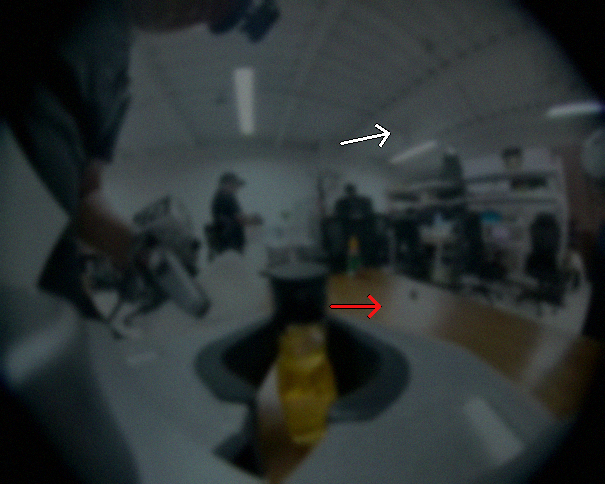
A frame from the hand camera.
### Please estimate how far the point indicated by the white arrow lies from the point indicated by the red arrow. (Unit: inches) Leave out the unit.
139

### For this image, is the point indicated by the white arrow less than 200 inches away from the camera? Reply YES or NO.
YES

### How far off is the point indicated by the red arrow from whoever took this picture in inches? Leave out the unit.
15

